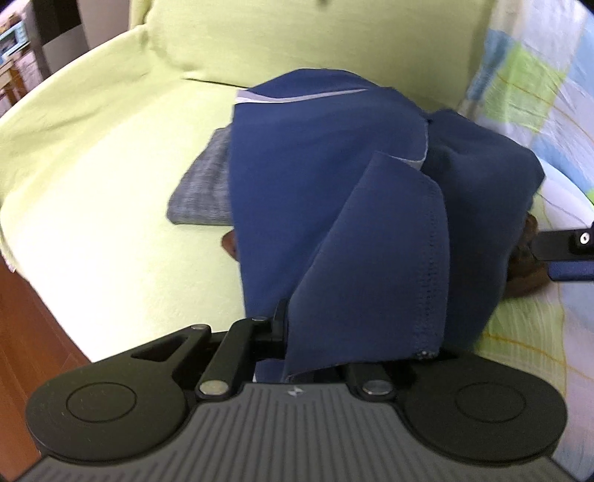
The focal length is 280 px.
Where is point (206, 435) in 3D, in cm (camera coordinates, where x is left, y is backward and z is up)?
(1.9, -4.4, -3.8)

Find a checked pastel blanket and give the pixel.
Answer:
(538,89)

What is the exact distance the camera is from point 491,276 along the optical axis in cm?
14.5

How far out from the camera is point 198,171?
305mm

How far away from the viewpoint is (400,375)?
7.0 cm

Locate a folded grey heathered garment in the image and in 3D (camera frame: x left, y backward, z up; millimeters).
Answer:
(204,192), at (103, -287, 56)

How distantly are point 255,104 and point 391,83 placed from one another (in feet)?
0.766

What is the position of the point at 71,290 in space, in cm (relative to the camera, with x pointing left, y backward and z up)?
(27.6, -25.0, -5.7)

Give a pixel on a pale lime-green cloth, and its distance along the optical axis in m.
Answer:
(111, 207), 0.311 m

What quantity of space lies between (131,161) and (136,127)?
11.1cm

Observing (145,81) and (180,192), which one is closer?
(180,192)

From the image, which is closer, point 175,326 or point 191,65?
point 175,326

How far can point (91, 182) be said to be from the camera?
0.339 meters

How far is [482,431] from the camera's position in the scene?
0.039 meters

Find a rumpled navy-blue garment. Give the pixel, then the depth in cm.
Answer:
(297, 185), 22.6 cm

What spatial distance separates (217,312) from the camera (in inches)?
9.60

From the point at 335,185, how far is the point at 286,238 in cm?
5.7

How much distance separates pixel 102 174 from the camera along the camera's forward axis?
348mm

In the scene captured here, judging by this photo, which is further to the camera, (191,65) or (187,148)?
(191,65)

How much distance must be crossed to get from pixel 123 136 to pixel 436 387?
0.542 m

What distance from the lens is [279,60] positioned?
41.0 centimetres
